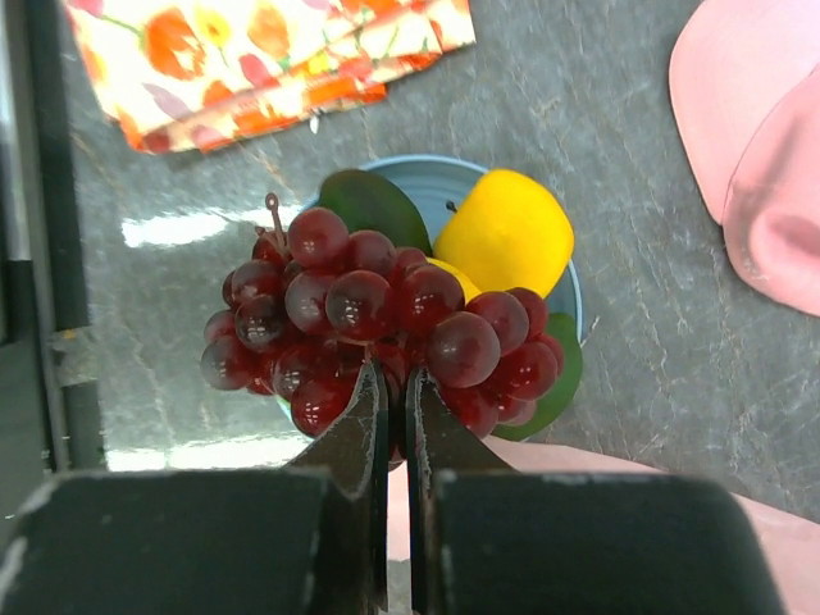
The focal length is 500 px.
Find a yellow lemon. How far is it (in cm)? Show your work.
Position in the image: (508, 237)
Edges: (463, 203), (562, 274)
Span in pixels = sqrt((562 - 463)**2 + (274 - 203)**2) = 122 px
Real span ~ 6.5 cm
Distance from the camera = focal length * real span / span in pixels = 500 * 6.5 / 122 = 26.6 cm
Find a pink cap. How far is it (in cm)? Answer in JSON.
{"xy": [745, 71], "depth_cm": 31.6}
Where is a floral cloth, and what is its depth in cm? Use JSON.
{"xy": [192, 73], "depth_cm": 28.4}
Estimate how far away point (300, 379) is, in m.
0.151
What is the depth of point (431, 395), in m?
0.117
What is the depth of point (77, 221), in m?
0.315
